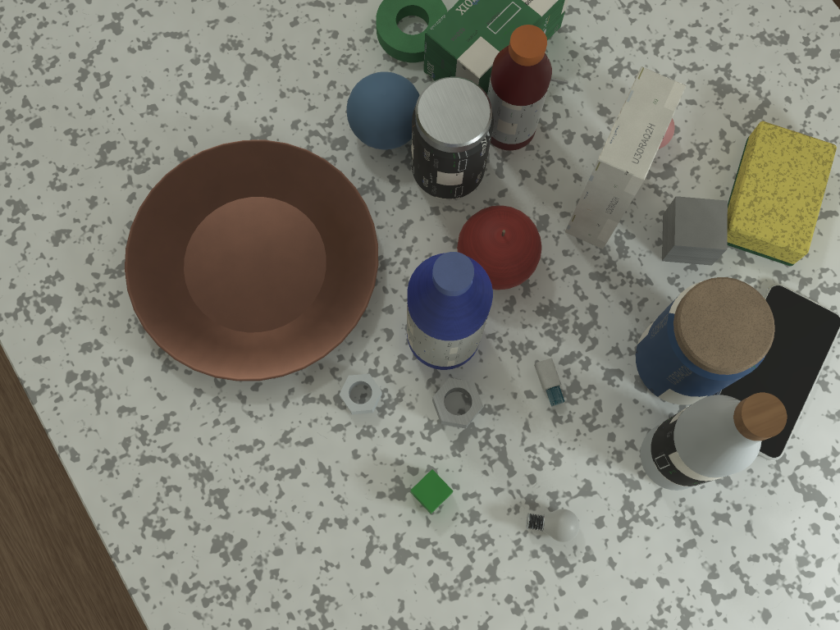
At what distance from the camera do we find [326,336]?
0.895m

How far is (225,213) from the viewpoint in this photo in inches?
36.93

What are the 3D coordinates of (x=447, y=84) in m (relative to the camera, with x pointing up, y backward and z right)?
(0.193, -0.847, 0.023)

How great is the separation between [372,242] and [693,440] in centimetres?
33.6

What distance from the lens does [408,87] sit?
2.989ft

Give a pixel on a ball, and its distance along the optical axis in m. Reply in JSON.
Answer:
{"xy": [382, 110], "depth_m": 0.898}

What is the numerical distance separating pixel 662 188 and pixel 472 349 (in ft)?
0.828

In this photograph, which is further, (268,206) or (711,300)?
(268,206)

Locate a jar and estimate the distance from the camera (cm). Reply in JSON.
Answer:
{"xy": [451, 137], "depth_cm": 83.5}

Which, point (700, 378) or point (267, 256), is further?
point (267, 256)

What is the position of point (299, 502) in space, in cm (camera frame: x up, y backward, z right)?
(-16.2, -87.7, -10.4)

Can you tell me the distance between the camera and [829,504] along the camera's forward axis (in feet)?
2.896

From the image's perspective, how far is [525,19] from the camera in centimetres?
91.6

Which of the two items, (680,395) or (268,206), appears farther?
(268,206)

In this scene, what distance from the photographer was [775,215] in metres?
0.909

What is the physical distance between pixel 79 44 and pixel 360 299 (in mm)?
382

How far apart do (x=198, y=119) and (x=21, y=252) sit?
20.5 cm

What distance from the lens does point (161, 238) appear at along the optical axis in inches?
36.30

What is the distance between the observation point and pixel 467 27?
0.913m
